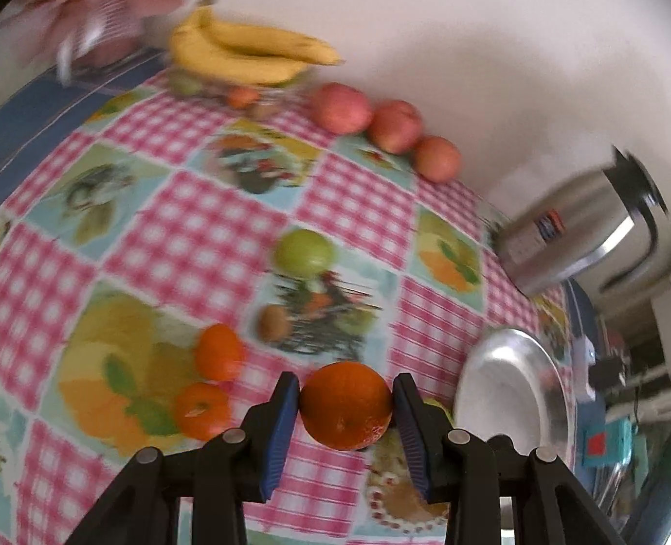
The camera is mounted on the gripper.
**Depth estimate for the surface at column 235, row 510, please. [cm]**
4.6

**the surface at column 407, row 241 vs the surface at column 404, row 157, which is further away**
surface at column 404, row 157

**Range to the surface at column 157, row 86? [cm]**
29.8

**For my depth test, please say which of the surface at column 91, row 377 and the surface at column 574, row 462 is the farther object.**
surface at column 574, row 462

